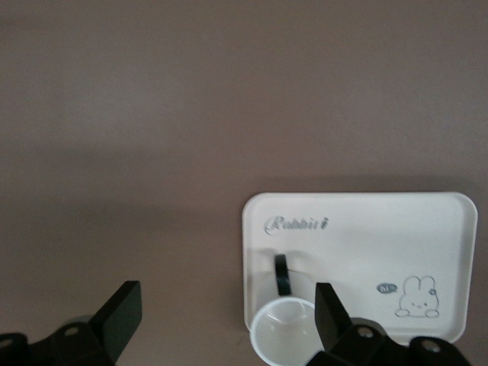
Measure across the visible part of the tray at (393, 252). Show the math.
Physical span ~ 31.4 cm
Edge pixels: (243, 268), (471, 268)
Apparent span = 471 - 243 = 228 px
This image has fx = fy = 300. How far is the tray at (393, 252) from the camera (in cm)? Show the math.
Distance = focal length * physical span / apparent span = 300 * 31.4 / 228 = 41.3 cm
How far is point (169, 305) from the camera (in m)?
0.443
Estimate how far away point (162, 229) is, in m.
0.425
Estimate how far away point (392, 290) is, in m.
0.414
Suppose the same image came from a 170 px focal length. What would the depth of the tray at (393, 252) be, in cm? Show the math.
Distance = focal length * physical span / apparent span = 170 * 31.4 / 228 = 23.4 cm
